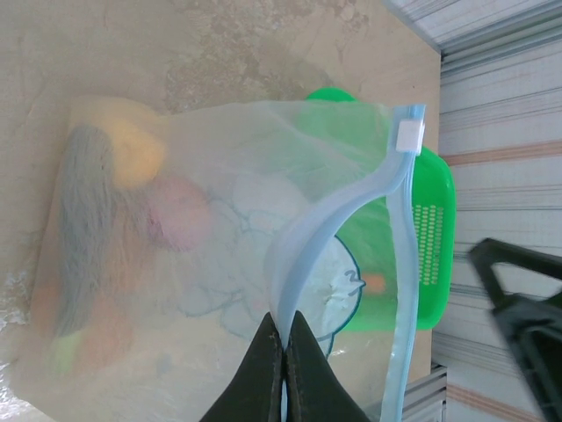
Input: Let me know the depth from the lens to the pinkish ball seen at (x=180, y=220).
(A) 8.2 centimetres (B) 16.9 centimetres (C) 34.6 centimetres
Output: (C) 34.6 centimetres
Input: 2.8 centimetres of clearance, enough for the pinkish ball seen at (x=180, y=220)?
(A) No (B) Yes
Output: (A) No
